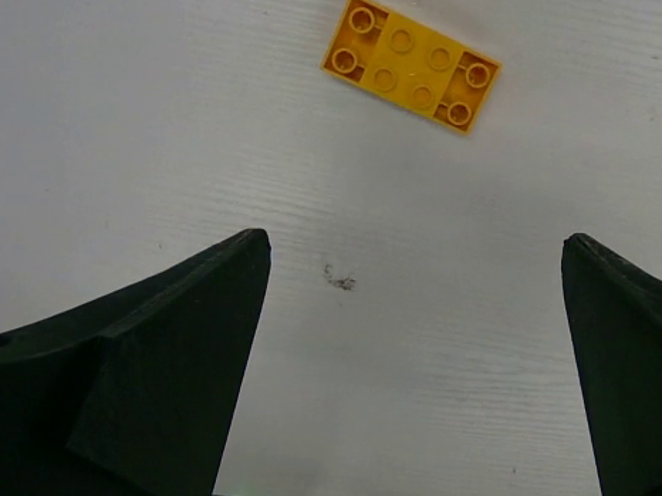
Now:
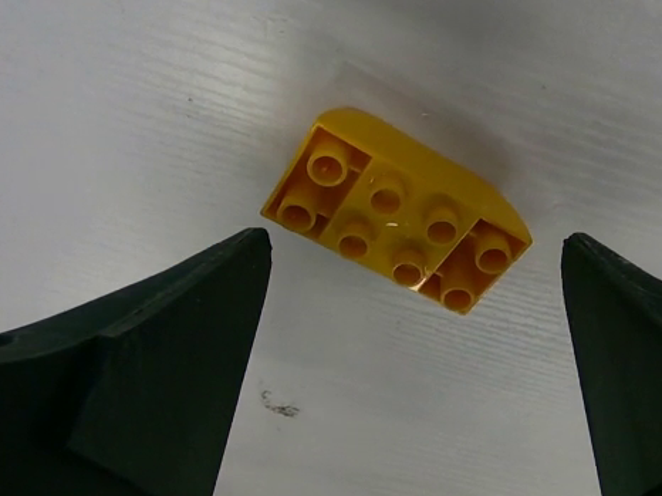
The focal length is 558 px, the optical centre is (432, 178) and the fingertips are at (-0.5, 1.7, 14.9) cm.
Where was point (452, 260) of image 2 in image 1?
[451, 85]
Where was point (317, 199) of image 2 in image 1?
[357, 45]
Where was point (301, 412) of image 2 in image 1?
[358, 284]
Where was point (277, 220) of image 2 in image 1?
[332, 68]
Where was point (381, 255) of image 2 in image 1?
[402, 89]
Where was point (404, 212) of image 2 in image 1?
[414, 50]
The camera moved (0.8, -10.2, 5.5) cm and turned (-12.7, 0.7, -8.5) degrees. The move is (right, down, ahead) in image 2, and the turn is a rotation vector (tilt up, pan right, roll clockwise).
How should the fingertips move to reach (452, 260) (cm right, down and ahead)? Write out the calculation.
In image 1: (451, 85)
Lens distortion: small
Corrected for the turn = (451, 85) rotated by (12.7, -0.7, 8.5) degrees = (469, -45)
Parallax in y = -45 − 260 = -305 px
Pixels from centre = -45 − 178 = -223 px
Depth = (focal length × move down − pixels from centre × move ahead) ÷ parallax = (558 × (-10.2) − (-223) × 5.5) ÷ (-305) = (-5691.6 − (-1226.5)) ÷ (-305) = -4465.1 ÷ (-305) = 14.6 cm
Right of the camera = (x − centre x) × depth ÷ focal length = (452 − 432) × 14.6 ÷ 558 = 0.5 cm
Down from the camera = (y − centre y) × depth ÷ focal length = (260 − 178) × 14.6 ÷ 558 = 2.1 cm
Offset = (right, down, depth) − fingertips = (0.5, 2.1, 14.6) − (-0.5, 1.7, 14.9) = (1.0, 0.4, -0.3) cm
Would closing now pinch that exact spot? yes
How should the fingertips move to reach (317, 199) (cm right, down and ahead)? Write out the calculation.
In image 1: (357, 45)
Lens distortion: small
Corrected for the turn = (357, 45) rotated by (12.7, -0.7, 8.5) degrees = (375, -107)
Parallax in y = -107 − 199 = -306 px
Pixels from centre = -107 − 178 = -285 px
Depth = (focal length × move down − pixels from centre × move ahead) ÷ parallax = (558 × (-10.2) − (-285) × 5.5) ÷ (-306) = (-5691.6 − (-1567.5)) ÷ (-306) = -4124.1 ÷ (-306) = 13.5 cm
Right of the camera = (x − centre x) × depth ÷ focal length = (317 − 432) × 13.5 ÷ 558 = -2.8 cm
Down from the camera = (y − centre y) × depth ÷ focal length = (199 − 178) × 13.5 ÷ 558 = 0.5 cm
Offset = (right, down, depth) − fingertips = (-2.8, 0.5, 13.5) − (-0.5, 1.7, 14.9) = (-2.3, -1.2, -1.4) cm
Would closing now pinch that exact spot? no
